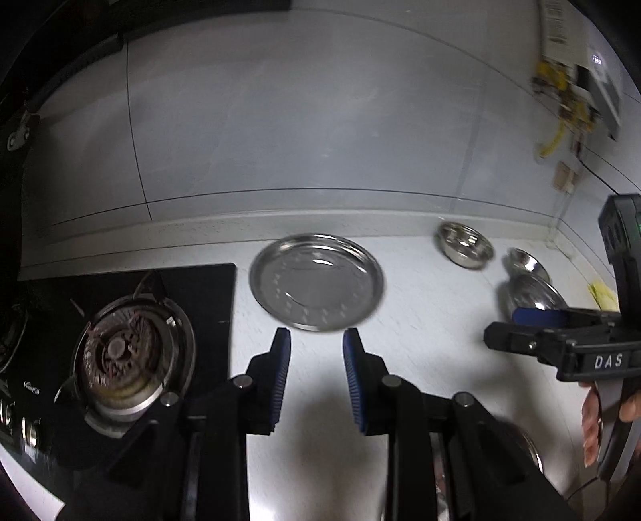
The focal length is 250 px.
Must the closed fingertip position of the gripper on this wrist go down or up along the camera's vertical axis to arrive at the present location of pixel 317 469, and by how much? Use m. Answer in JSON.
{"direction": "down", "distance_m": 0.141}

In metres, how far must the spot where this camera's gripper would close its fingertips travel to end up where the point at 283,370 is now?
0.036

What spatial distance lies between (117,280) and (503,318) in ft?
2.018

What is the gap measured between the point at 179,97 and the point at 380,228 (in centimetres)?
38.9

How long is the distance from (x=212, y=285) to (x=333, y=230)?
215 mm

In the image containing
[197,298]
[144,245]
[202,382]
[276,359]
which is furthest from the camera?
[144,245]

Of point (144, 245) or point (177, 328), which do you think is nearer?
point (177, 328)

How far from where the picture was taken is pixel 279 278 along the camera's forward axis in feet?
1.102

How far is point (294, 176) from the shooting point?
0.350m

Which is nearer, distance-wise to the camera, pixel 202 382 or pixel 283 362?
pixel 283 362

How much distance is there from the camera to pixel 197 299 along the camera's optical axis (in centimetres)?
29.2

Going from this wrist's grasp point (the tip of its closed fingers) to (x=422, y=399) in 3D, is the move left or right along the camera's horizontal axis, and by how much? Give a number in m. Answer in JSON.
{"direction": "right", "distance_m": 0.037}

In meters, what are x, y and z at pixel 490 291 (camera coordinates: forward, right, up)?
(0.348, 0.297, -0.038)

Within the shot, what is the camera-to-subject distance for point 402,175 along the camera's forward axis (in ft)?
1.232

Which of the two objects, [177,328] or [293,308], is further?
[293,308]

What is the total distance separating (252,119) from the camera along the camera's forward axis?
0.281 m

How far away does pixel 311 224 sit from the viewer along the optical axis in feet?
1.309

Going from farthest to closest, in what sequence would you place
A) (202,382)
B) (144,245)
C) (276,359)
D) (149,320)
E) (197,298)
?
(144,245), (197,298), (149,320), (202,382), (276,359)

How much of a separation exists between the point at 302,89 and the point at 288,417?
38.3cm

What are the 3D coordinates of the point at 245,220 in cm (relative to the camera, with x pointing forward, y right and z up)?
(37.4, -11.4, 7.7)

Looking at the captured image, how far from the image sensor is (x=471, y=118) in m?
0.305

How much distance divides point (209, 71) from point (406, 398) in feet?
1.227

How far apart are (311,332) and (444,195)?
0.353 m

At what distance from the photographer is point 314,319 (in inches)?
11.30

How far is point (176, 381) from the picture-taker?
0.201m

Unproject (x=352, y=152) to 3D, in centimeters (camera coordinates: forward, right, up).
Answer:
(33.8, 5.2, 17.4)

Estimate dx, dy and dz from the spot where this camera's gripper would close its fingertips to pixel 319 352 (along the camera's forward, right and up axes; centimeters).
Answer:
(13.0, 0.3, -5.6)
